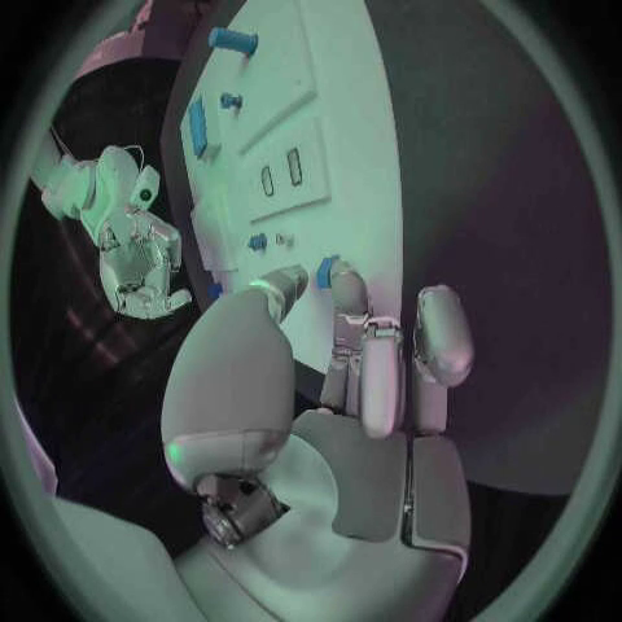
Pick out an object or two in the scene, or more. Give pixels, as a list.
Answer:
- board [350, 144]

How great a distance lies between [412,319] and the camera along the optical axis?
122 millimetres
